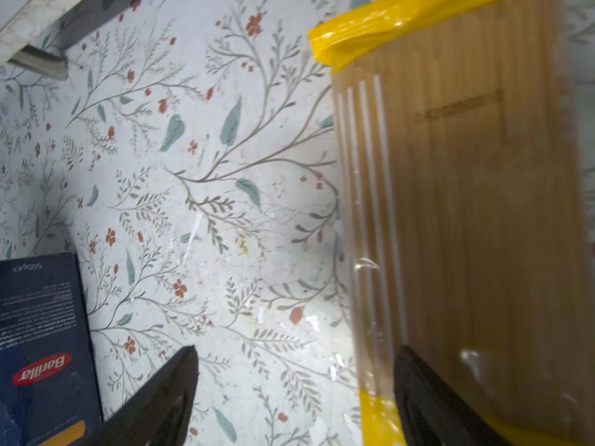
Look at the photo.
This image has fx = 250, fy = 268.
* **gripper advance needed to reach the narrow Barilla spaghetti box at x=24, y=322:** 10 cm
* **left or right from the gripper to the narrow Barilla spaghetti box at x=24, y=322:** left
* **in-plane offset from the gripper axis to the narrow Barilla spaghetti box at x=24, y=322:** left 24 cm / down 9 cm
